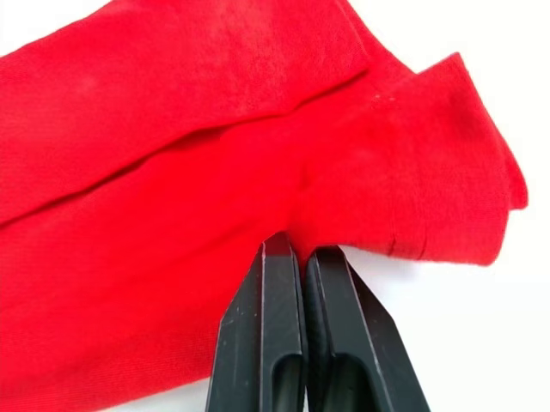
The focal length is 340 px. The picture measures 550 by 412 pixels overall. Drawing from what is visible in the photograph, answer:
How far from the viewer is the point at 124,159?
125mm

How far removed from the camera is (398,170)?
0.084 meters

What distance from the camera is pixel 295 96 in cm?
11.6

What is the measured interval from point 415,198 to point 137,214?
3.66 inches

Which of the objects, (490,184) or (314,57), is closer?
(490,184)

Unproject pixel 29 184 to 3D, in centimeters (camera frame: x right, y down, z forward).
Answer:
(-9.7, -0.8, 13.1)

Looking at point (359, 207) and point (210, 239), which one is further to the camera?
point (210, 239)

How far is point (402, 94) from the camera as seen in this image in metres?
0.096

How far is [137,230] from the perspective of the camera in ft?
0.394

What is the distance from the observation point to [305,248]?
74mm

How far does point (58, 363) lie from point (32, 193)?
0.212 feet

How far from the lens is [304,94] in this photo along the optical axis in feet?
0.378

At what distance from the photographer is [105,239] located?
0.121 m

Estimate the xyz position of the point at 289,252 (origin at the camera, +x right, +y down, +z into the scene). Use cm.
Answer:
(0.3, 1.1, 7.3)

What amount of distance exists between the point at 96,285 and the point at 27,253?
0.032 metres

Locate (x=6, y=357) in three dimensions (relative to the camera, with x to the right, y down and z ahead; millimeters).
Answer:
(-94, 53, 116)

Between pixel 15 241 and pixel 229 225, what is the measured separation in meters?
0.087

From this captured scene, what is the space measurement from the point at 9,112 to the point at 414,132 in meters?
0.158

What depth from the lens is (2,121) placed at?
0.138 metres

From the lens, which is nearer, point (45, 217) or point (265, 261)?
point (265, 261)

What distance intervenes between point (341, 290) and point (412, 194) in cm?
3.2
